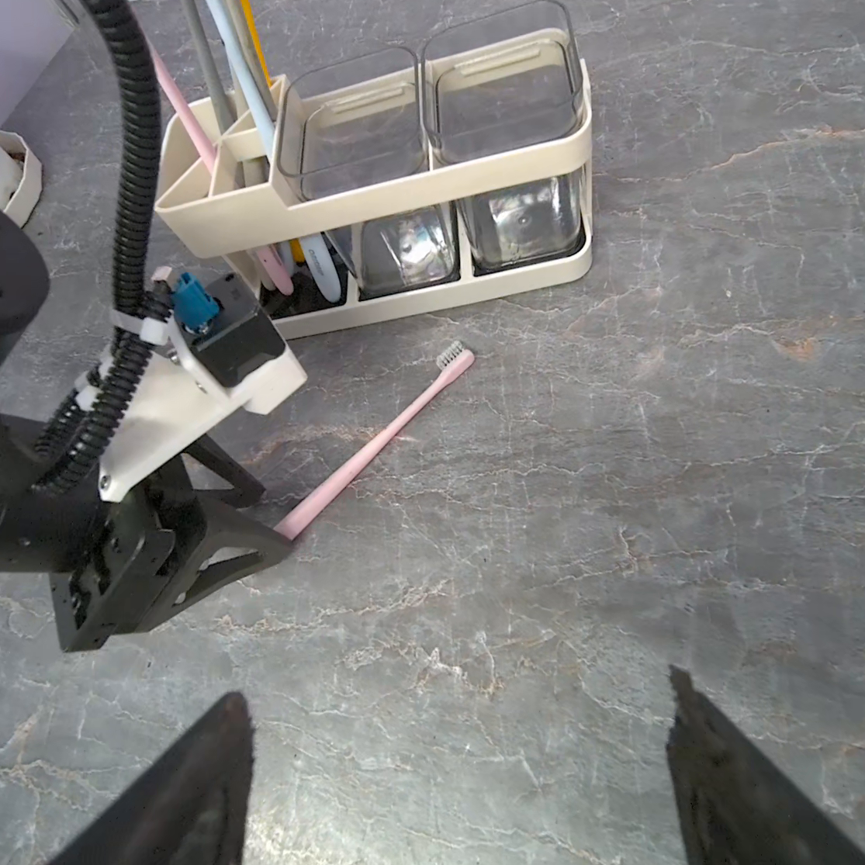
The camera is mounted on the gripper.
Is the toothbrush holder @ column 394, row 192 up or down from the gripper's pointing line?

up

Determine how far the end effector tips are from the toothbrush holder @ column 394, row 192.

about 0.241m

